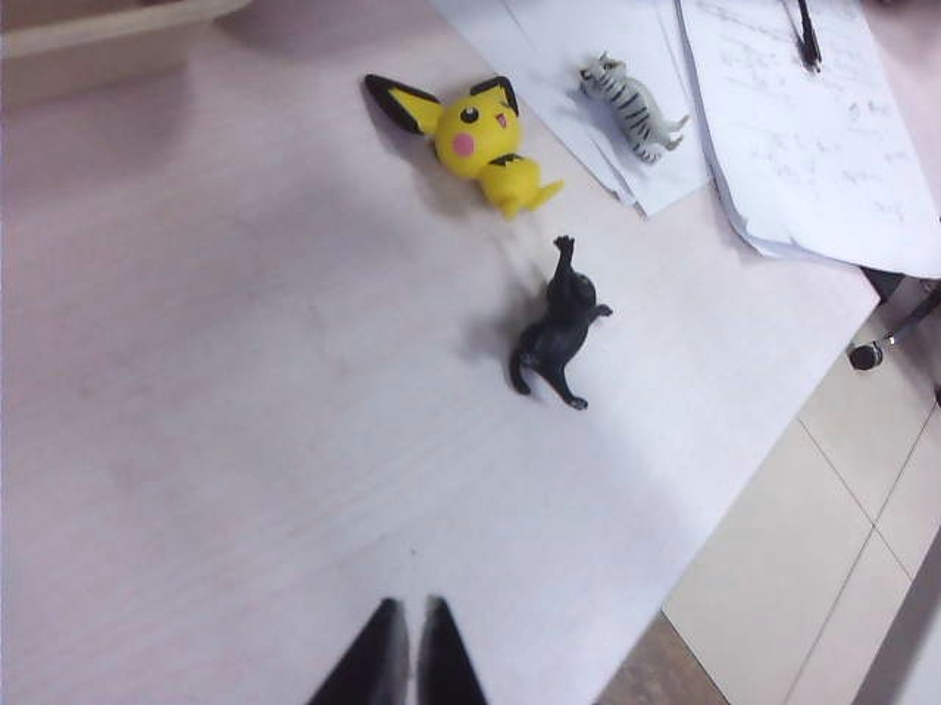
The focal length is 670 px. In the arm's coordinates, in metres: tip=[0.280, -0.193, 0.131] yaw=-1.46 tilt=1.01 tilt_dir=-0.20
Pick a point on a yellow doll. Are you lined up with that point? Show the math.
Yellow doll: at (478, 135)
Spot straight below the gripper: (273, 636)
Error right in the picture ≈ 0.042 m
Error up in the picture ≈ 0.170 m
Picture right, in the arm's axes = (cos(yaw), sin(yaw)) = (cos(-1.46), sin(-1.46)) = (0.111, -0.994)
Picture up, in the arm's axes = (-sin(yaw), cos(yaw)) = (0.994, 0.111)
Move = error right × picture right + error up × picture up = 0.042 × (0.111, -0.994) + 0.170 × (0.994, 0.111) = (0.174, -0.023) m
Target = tip + move = (0.280, -0.193) + (0.174, -0.023) = (0.454, -0.216) m
Length of the move = √(0.174² + (-0.023)²) = 0.176 m
Lined up (within 0.02 m)? 0.176 ≥ 0.02, so no
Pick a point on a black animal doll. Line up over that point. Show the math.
Black animal doll: at (559, 331)
Spot straight below the gripper: (273, 636)
Error right in the picture ≈ 0.080 m
Error up in the picture ≈ 0.103 m
Picture right, in the arm's axes = (cos(yaw), sin(yaw)) = (cos(-1.46), sin(-1.46)) = (0.111, -0.994)
Picture up, in the arm's axes = (-sin(yaw), cos(yaw)) = (0.994, 0.111)
Move = error right × picture right + error up × picture up = 0.080 × (0.111, -0.994) + 0.103 × (0.994, 0.111) = (0.111, -0.068) m
Target = tip + move = (0.280, -0.193) + (0.111, -0.068) = (0.391, -0.261) m
Length of the move = √(0.111² + (-0.068)²) = 0.130 m
Lined up to begin with (within 0.02 m)? 0.130 ≥ 0.02, so no
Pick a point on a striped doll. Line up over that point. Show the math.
Striped doll: at (632, 107)
Spot straight below the gripper: (273, 636)
Error right in the picture ≈ 0.123 m
Error up in the picture ≈ 0.230 m
Picture right, in the arm's axes = (cos(yaw), sin(yaw)) = (cos(-1.46), sin(-1.46)) = (0.111, -0.994)
Picture up, in the arm's axes = (-sin(yaw), cos(yaw)) = (0.994, 0.111)
Move = error right × picture right + error up × picture up = 0.123 × (0.111, -0.994) + 0.230 × (0.994, 0.111) = (0.242, -0.097) m
Target = tip + move = (0.280, -0.193) + (0.242, -0.097) = (0.522, -0.290) m
Length of the move = √(0.242² + (-0.097)²) = 0.261 m
Lined up to begin with (within 0.02 m)? 0.261 ≥ 0.02, so no
